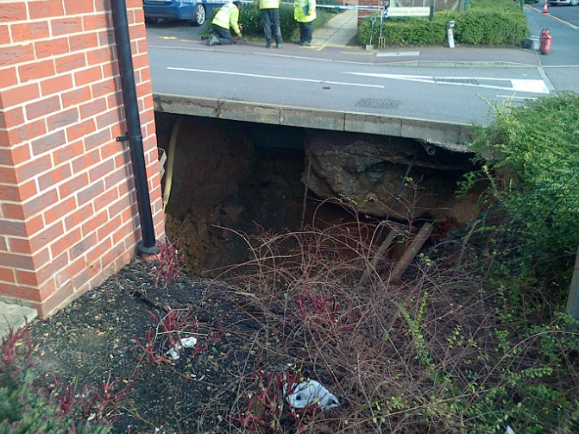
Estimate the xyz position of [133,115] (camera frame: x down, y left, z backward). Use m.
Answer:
(-0.74, 1.13, -4.15)

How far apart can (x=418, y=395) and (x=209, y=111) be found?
621 centimetres

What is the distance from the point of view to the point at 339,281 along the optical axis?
4.20 metres

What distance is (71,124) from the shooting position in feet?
12.0

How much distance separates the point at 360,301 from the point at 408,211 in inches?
145

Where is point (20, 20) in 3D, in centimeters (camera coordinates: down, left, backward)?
(-109, 149, -318)

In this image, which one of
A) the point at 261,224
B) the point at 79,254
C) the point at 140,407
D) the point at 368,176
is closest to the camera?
the point at 140,407

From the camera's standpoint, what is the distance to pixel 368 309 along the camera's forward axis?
12.3 feet

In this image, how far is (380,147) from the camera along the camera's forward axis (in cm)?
829

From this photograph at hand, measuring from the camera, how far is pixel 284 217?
1023cm

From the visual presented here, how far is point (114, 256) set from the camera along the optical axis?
426 centimetres

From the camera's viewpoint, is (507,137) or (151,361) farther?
(507,137)

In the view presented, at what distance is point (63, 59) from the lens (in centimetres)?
354

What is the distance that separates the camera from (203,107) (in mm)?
8422

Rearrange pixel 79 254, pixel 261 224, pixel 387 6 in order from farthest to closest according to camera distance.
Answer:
pixel 387 6 → pixel 261 224 → pixel 79 254

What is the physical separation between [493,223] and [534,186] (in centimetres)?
69

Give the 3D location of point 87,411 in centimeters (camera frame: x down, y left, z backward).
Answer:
(99, 103, -290)

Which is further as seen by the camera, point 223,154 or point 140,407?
point 223,154

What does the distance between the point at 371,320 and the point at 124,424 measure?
5.48 ft

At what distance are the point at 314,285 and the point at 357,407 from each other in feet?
4.20

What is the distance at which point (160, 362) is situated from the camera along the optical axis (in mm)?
3399

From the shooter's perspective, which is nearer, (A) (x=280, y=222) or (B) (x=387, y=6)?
(A) (x=280, y=222)

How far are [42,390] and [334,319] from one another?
1772mm
